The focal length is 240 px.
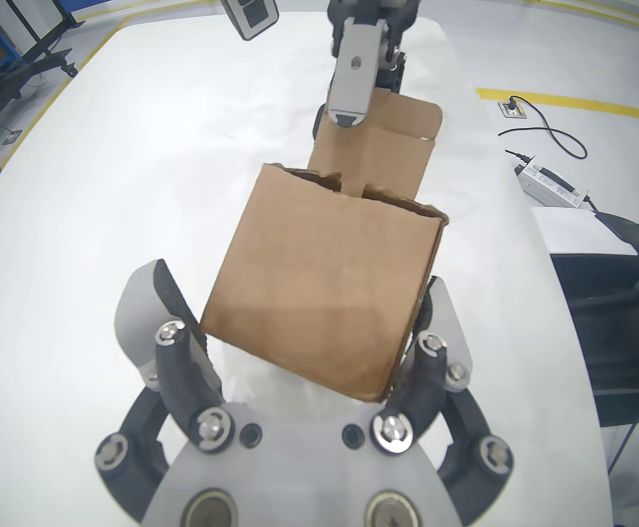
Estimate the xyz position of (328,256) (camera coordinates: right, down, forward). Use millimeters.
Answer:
(10, -5, 103)

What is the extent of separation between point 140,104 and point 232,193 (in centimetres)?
21.3

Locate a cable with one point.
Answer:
(591, 203)

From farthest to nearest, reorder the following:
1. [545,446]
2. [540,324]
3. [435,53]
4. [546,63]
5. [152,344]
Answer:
[546,63] → [435,53] → [540,324] → [545,446] → [152,344]

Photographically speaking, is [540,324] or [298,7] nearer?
[540,324]

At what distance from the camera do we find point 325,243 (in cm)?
10.5

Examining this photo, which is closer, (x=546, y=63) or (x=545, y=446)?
(x=545, y=446)

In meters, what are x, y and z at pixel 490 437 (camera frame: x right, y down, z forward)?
(0.053, 0.049, 0.064)

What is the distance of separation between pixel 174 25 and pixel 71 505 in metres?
0.654

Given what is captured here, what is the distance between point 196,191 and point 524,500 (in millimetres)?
341

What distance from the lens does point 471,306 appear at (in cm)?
17.9

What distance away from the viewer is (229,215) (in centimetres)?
21.9

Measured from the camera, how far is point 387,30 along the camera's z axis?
11.6 centimetres

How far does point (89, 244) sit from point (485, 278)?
1.136 feet

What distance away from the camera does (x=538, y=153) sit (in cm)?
100.9

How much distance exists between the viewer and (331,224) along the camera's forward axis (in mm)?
106

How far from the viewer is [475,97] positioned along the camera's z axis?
11.39 inches

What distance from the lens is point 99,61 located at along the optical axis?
13.97 inches
